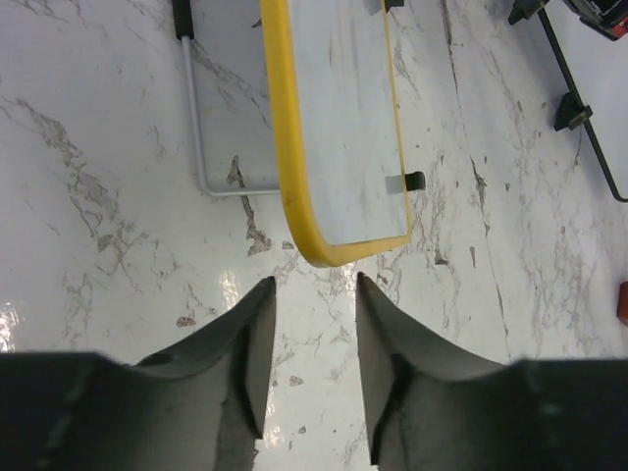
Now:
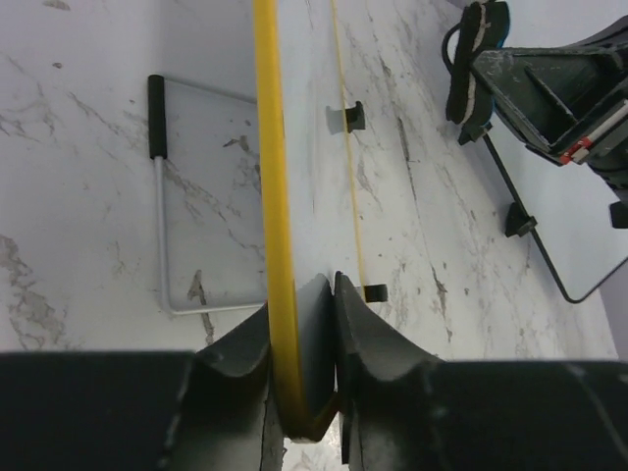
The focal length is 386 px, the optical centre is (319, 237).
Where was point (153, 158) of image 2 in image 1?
[180, 39]
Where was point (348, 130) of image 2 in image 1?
[386, 9]
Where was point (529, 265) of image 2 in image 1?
[578, 162]
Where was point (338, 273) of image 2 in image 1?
moved
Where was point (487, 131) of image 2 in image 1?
[543, 5]
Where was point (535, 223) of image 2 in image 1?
[590, 113]
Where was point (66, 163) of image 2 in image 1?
[97, 45]
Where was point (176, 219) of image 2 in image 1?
[210, 104]
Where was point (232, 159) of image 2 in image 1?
[261, 41]
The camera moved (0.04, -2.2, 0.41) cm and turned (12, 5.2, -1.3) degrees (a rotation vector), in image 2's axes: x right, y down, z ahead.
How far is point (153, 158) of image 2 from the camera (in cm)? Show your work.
In image 1: (180, 39)
Lens distortion: small
Corrected for the turn = (180, 39) rotated by (-12, -5.2, 1.3) degrees = (156, 124)
Shift in y = 124 − 158 = -34 px
Pixels from centre = 124 − 237 = -113 px
Depth = (focal length × move down − pixels from centre × move ahead) / shift = (386 × (-2.2) − (-113) × 0.41) / (-34) = (-849.2 − (-46.33)) / (-34) = -802.87 / (-34) = 23.6 cm
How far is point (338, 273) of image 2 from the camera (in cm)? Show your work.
In image 1: it moved, so can't triangulate
Estimated depth ≈ 15.2 cm
